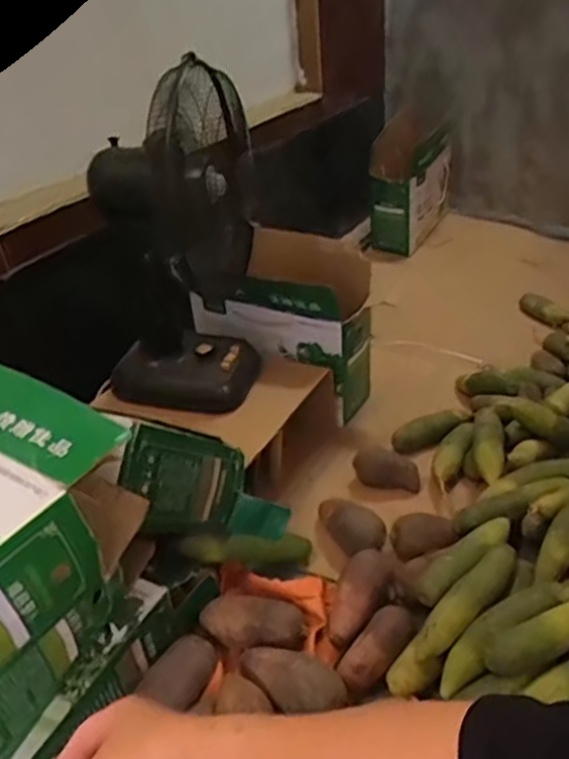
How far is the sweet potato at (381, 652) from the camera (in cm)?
92.9
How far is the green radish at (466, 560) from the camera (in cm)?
98.5
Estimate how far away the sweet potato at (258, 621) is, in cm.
95.4
